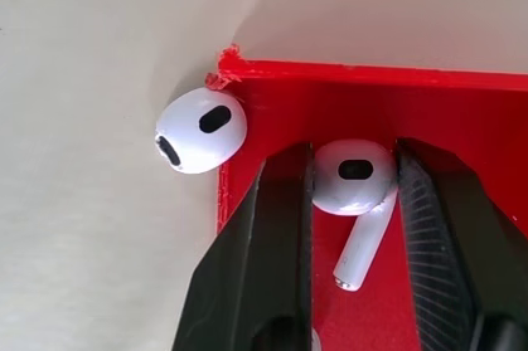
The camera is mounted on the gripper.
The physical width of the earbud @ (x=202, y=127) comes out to 2 cm.
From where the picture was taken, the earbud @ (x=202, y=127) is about 10 cm away.
